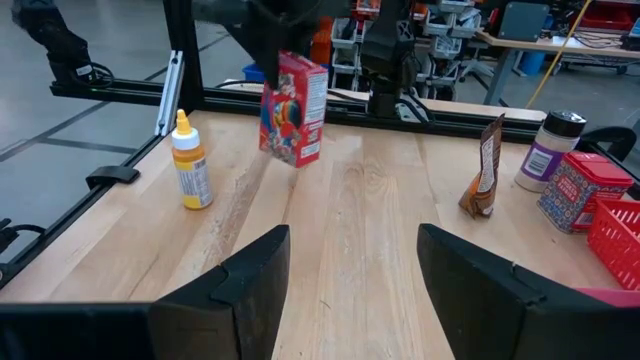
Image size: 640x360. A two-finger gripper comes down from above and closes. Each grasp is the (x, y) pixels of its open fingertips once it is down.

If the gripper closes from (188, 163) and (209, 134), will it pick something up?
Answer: No

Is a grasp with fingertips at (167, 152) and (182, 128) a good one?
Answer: Yes

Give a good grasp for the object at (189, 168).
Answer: [[155, 148], [214, 132]]

